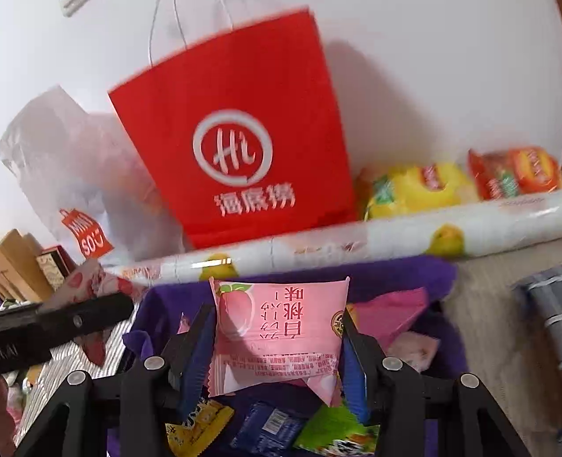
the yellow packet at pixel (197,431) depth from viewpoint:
17.3 cm
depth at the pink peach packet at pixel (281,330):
9.4 cm
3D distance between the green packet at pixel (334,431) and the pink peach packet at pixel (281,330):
11.2 cm
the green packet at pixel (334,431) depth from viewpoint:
14.0 cm
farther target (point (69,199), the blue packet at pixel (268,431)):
point (69,199)
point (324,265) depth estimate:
27.1 cm
